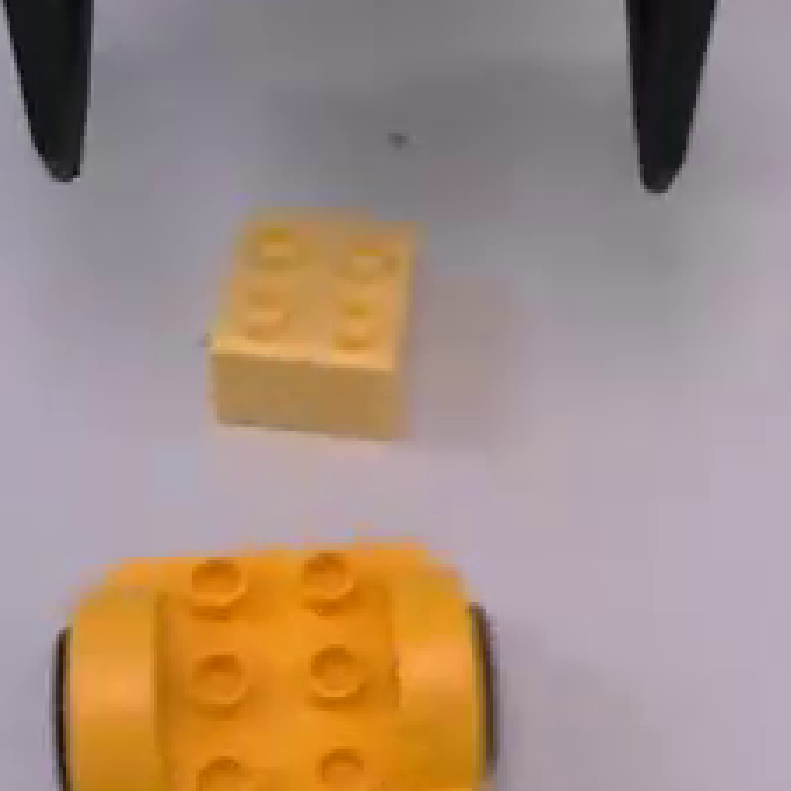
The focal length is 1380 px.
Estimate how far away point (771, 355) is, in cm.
26.9
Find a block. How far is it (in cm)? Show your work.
Pixel: (313, 334)
Edge pixels: (219, 319), (408, 327)
Size in the image = √((408 − 219)² + (327 − 319)²) = 189 px
Physical size ≈ 3.2 cm
Distance = focal length × physical size ÷ size in the image = 1380 × 3.2 ÷ 189 = 23.4 cm
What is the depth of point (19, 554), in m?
0.225
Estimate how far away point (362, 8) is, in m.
0.321
